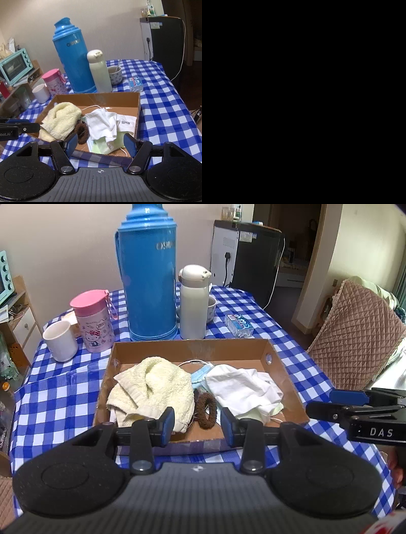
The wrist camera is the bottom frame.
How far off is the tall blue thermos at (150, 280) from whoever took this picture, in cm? The tall blue thermos at (150, 280) sits about 35.6 cm away.
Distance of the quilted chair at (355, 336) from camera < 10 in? No
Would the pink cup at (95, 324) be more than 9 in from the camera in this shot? Yes
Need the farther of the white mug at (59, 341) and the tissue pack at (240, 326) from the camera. Probably the tissue pack.
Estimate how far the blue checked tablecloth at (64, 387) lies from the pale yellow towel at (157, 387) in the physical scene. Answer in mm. About 241 mm apart.
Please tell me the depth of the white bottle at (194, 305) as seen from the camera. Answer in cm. Close to 41.8 cm.
